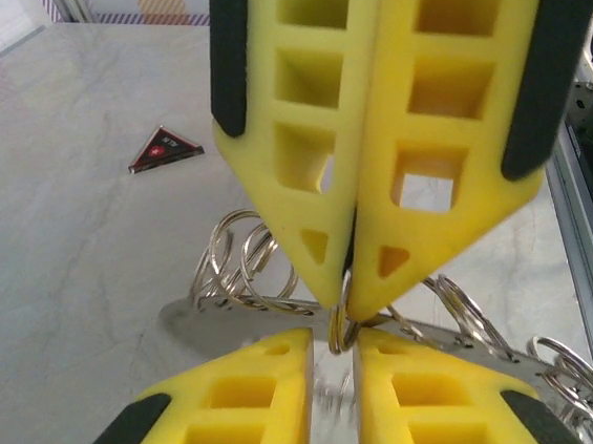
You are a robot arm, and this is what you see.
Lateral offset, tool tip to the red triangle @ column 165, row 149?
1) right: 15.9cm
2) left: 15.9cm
2
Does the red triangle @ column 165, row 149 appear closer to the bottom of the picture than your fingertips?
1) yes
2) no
2
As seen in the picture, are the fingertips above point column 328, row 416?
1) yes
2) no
1
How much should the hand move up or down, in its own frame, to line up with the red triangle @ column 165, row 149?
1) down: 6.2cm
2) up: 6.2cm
1
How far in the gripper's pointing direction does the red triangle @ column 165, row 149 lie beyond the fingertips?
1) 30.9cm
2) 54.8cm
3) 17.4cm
1
